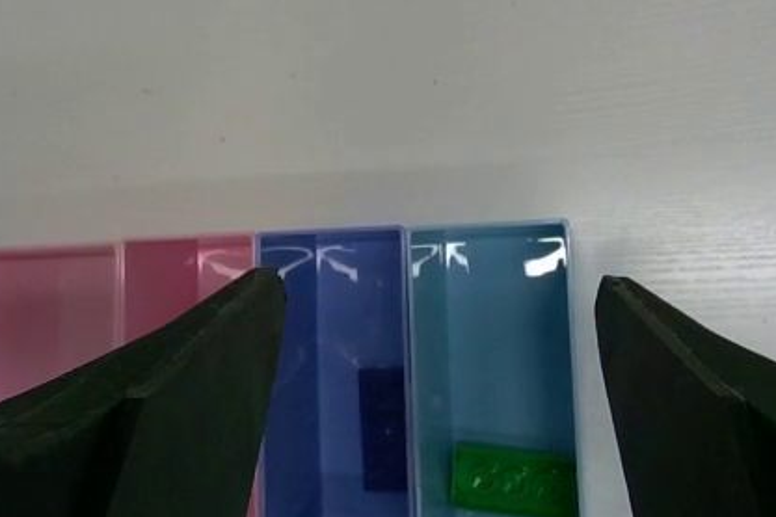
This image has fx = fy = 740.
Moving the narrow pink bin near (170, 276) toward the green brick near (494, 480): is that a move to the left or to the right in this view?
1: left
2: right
2
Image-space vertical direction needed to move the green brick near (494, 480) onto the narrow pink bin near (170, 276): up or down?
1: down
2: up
2
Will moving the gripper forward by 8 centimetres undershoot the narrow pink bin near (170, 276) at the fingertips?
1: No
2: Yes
2
